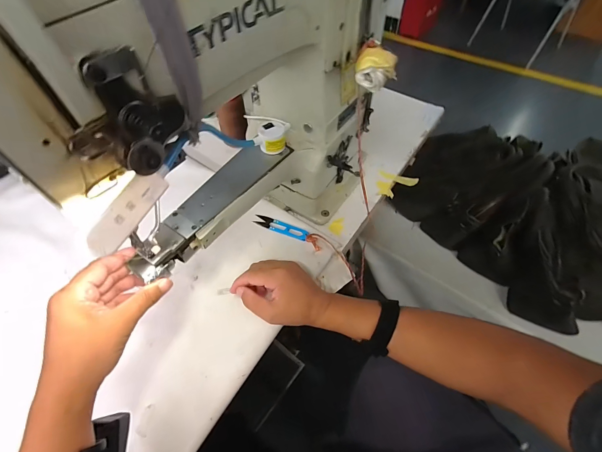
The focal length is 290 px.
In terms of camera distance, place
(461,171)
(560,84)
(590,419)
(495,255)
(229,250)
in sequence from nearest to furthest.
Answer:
1. (590,419)
2. (229,250)
3. (495,255)
4. (461,171)
5. (560,84)

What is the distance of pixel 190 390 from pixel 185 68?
366 millimetres

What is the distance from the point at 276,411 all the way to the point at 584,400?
88.1cm

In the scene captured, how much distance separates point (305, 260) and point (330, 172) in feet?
0.518

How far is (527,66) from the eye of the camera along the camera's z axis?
2.089 meters

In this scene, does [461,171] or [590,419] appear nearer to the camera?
[590,419]

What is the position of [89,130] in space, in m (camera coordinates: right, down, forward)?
(-0.130, -0.058, 0.179)

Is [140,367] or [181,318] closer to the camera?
[140,367]

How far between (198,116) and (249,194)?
0.146 metres

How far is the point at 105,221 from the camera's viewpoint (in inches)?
7.79

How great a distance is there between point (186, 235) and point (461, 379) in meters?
0.347

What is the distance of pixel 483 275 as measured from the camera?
2.233 feet

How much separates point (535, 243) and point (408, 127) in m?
0.361

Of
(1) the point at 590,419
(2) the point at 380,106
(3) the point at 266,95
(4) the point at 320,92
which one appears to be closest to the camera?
(1) the point at 590,419

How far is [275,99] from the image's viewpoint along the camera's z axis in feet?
1.371

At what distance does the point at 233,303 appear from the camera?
44.0 centimetres

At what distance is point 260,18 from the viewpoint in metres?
0.245

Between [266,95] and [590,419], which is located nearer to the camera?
[590,419]

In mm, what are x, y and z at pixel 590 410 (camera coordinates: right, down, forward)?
(232, 148, 234)

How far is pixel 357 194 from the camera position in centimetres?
55.9

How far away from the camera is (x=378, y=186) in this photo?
1.922 feet

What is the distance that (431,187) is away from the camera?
721 millimetres

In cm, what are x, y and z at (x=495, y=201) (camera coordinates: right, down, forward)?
(38.7, -5.0, 57.8)
